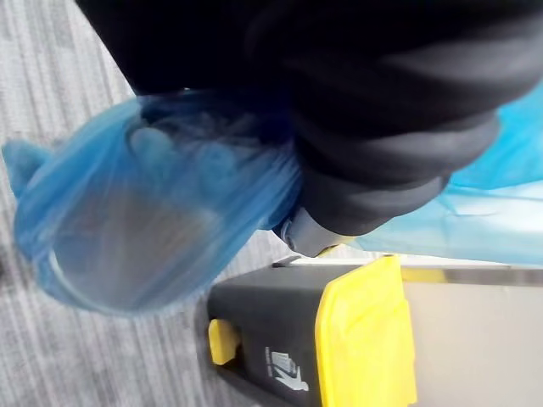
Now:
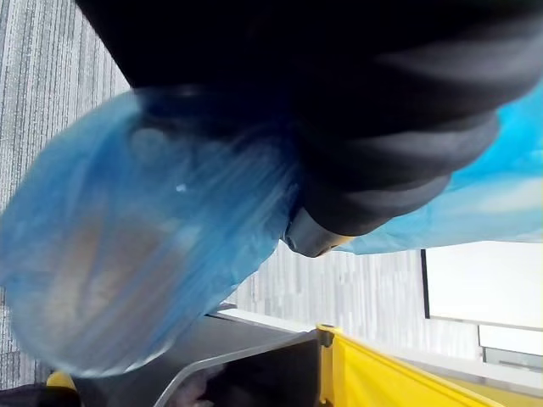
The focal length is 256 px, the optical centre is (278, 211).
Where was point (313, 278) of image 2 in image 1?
hidden
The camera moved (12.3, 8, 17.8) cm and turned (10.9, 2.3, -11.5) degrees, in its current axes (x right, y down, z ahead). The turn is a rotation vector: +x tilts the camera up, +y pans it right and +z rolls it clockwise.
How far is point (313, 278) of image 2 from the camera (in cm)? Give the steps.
In image 1: hidden, so can't triangulate
Depth by eye ≈ 103.4 cm
